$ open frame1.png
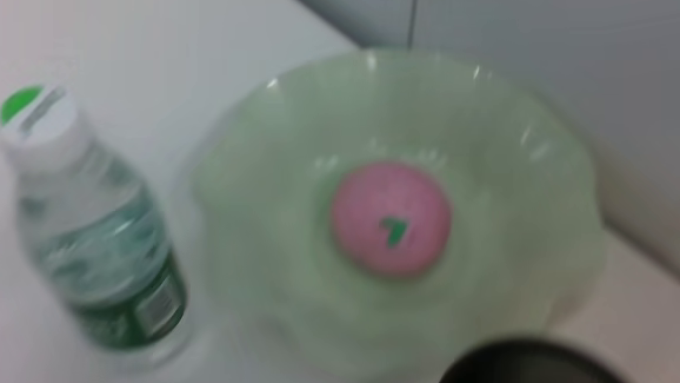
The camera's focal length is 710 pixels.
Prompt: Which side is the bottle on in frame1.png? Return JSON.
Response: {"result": "left"}

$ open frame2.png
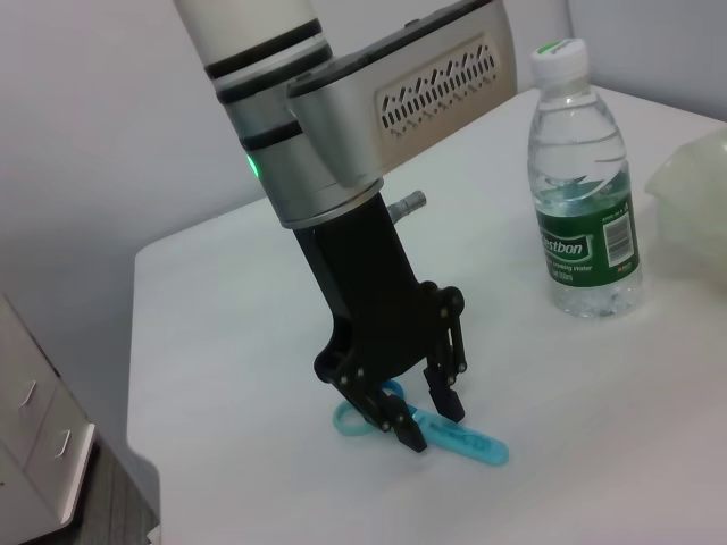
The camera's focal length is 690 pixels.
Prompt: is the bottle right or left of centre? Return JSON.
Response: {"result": "right"}

